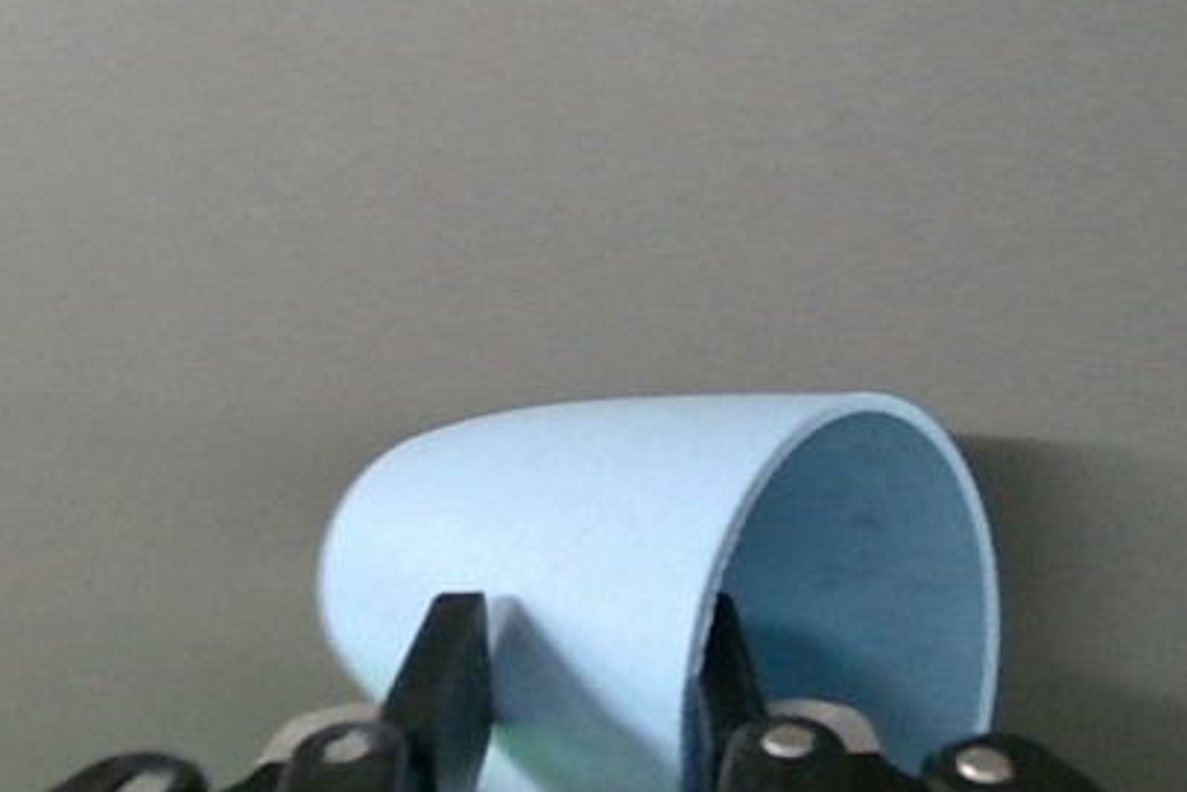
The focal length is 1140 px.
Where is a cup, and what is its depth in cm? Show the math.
Position in the image: (603, 521)
Edge pixels: (494, 697), (950, 445)
Size in pixels = sqrt((950 - 494)^2 + (697 - 445)^2) = 521 px
Physical size ≈ 7.7 cm
Distance from the camera = focal length * physical size / size in pixels = 1140 * 7.7 / 521 = 16.8 cm
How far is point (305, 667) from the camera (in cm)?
28.9
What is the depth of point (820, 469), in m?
0.19
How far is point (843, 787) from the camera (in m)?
0.11
